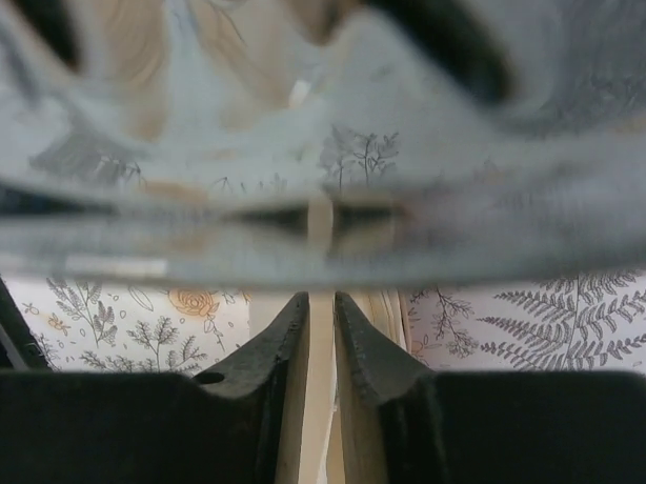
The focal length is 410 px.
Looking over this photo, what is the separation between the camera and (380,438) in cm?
5.1

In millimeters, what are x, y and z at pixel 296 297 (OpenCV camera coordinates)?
(-9, 18, 134)

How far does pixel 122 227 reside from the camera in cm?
21.2

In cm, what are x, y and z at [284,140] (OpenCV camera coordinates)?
(-1.7, -4.4, 17.8)

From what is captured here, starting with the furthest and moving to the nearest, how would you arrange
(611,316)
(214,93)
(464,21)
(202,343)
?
(202,343), (611,316), (214,93), (464,21)

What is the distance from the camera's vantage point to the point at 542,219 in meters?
0.190

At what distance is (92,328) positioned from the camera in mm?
257

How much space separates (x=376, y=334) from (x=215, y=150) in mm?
121

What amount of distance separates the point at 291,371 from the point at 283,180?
0.120 meters

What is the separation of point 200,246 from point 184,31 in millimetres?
101

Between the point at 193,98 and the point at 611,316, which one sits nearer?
the point at 193,98

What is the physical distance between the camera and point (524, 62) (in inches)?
6.07

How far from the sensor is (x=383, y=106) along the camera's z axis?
167 mm

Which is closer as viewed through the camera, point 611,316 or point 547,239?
point 547,239

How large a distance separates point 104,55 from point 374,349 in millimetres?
158

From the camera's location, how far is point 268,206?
19.7cm

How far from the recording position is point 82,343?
26.6 centimetres
